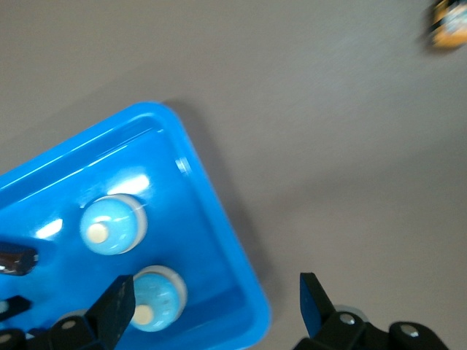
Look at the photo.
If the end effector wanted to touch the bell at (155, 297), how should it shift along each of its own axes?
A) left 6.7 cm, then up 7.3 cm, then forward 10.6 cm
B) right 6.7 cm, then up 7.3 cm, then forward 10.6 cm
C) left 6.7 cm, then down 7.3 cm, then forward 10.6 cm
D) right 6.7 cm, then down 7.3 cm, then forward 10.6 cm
C)
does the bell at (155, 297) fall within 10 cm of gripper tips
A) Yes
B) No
B)
